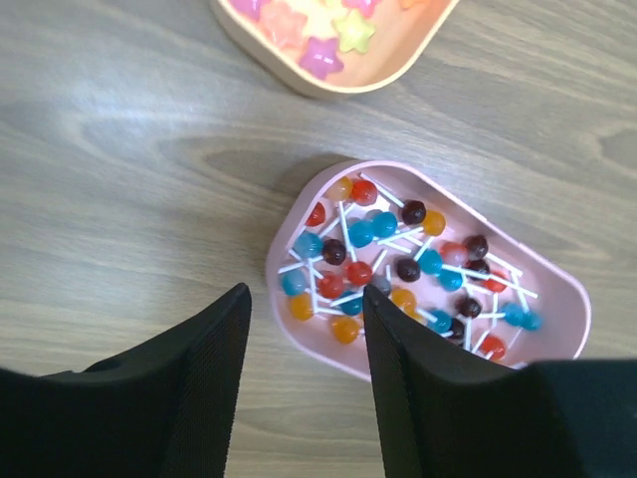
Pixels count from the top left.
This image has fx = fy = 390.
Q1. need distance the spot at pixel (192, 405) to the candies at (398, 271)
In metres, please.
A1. Roughly 0.160 metres in a straight line.

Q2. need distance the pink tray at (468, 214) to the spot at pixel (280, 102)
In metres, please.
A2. Roughly 0.118 metres in a straight line.

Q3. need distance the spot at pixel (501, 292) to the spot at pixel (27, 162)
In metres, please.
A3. Roughly 0.274 metres in a straight line.

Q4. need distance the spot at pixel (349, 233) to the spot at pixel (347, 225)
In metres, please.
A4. Roughly 0.007 metres in a straight line.

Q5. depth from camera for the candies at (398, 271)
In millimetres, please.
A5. Estimated at 224 millimetres.

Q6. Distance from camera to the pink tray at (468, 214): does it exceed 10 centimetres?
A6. Yes.

